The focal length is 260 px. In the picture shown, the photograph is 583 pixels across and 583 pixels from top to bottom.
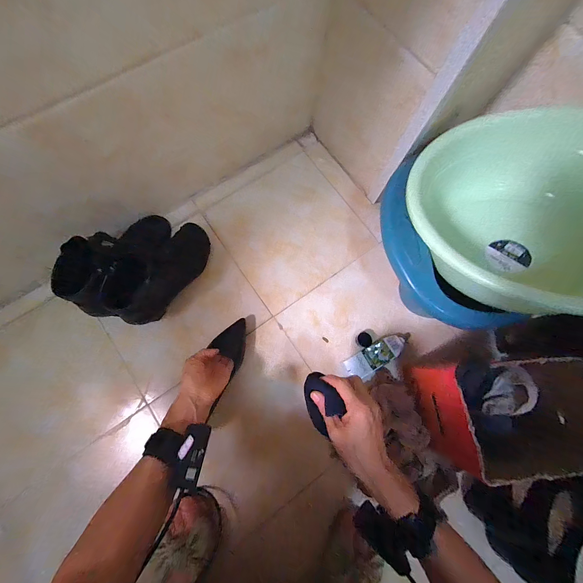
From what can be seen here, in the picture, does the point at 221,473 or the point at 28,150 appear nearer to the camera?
the point at 28,150

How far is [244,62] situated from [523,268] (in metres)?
0.573

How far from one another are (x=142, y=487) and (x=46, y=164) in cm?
45.8

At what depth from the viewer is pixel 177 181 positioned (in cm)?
54.0

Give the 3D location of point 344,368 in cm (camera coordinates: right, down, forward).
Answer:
(10.9, 15.8, 53.1)

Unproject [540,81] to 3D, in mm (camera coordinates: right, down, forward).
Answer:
(434, -367, 452)

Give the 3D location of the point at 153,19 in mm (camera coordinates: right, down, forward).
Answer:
(-167, -329, 314)

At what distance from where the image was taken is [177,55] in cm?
35.9

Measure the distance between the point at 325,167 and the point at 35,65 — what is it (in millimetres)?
513

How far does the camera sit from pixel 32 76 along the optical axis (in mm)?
291

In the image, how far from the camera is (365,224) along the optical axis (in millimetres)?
608

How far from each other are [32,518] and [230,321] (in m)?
0.470

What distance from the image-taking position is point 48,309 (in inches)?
21.01

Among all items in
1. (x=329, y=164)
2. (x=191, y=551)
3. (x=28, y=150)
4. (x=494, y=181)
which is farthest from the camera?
(x=329, y=164)

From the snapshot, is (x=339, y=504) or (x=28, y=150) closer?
(x=28, y=150)

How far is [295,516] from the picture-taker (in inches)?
18.45

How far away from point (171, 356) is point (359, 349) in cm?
38.9

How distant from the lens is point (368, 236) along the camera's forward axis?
601mm

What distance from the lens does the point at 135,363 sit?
0.529 meters

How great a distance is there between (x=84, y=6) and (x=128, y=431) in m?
0.619

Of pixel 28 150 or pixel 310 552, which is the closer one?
pixel 28 150

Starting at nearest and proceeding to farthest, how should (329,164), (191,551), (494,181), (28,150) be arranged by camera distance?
(28,150) < (191,551) < (494,181) < (329,164)

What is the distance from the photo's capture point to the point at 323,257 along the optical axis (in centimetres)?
58.8
